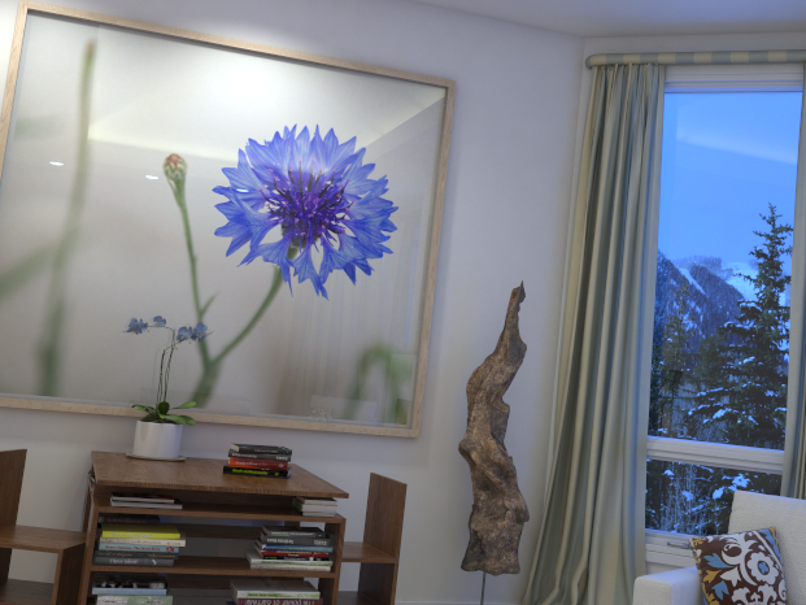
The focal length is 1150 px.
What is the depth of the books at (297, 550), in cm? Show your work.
Edge pixels: (253, 546), (330, 554)
True span ≈ 23.9 cm
Apparent span = √((330 - 253)² + (554 - 546)²) = 77 px
Distance = focal length · true span / apparent span = 1150 · 23.9 / 77 = 356.9 cm
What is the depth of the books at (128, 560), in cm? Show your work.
Edge pixels: (92, 558), (175, 560)
True span ≈ 24.5 cm
Apparent span = √((175 - 92)² + (560 - 558)²) = 83 px
Distance = focal length · true span / apparent span = 1150 · 24.5 / 83 = 339.5 cm
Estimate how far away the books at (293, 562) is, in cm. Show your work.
Edge pixels: (244, 554), (328, 570)
True span ≈ 26.6 cm
Apparent span = √((328 - 244)² + (570 - 554)²) = 86 px
Distance = focal length · true span / apparent span = 1150 · 26.6 / 86 = 355.7 cm
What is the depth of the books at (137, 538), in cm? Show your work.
Edge pixels: (99, 539), (185, 540)
True span ≈ 25.8 cm
Apparent span = √((185 - 99)² + (540 - 539)²) = 86 px
Distance = focal length · true span / apparent span = 1150 · 25.8 / 86 = 345.0 cm
